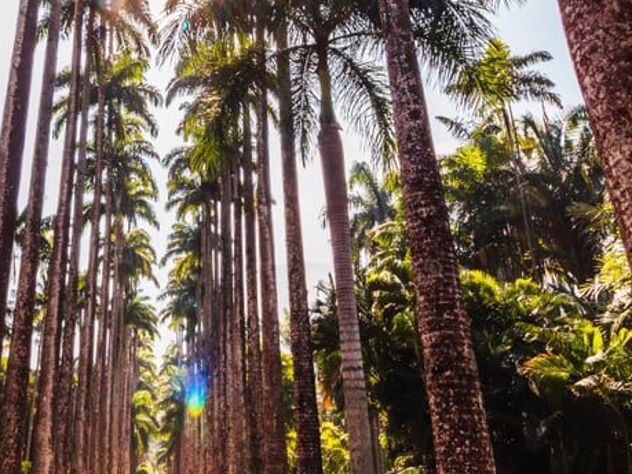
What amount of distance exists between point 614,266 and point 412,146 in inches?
144

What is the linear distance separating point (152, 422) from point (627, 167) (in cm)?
8193

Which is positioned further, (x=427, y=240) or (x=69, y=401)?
(x=69, y=401)

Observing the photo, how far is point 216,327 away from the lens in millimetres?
37438

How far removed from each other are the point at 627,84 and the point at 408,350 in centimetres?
1004

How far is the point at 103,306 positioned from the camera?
2823 centimetres

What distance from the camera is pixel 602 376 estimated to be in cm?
1017

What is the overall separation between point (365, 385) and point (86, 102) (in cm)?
1475

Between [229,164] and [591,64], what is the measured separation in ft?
70.4

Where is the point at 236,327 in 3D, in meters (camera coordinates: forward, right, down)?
(26.37, -3.63, 3.86)

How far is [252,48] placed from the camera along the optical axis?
13.5 metres

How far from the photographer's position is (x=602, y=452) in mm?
11537

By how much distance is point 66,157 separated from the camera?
1942 cm

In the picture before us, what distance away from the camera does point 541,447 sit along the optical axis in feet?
37.6

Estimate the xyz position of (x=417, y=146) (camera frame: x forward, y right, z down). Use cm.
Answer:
(879, 132, -128)

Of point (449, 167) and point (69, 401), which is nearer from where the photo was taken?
point (69, 401)

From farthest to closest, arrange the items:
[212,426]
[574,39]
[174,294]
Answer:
1. [174,294]
2. [212,426]
3. [574,39]

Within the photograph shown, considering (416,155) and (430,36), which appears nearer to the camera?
(416,155)

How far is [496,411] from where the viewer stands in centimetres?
1213

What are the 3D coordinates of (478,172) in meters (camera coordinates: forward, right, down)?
(34.71, 8.25, -3.58)

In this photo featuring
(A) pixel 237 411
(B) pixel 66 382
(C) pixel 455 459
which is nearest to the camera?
(C) pixel 455 459

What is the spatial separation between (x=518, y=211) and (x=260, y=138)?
1928 cm

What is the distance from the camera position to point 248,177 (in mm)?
24268
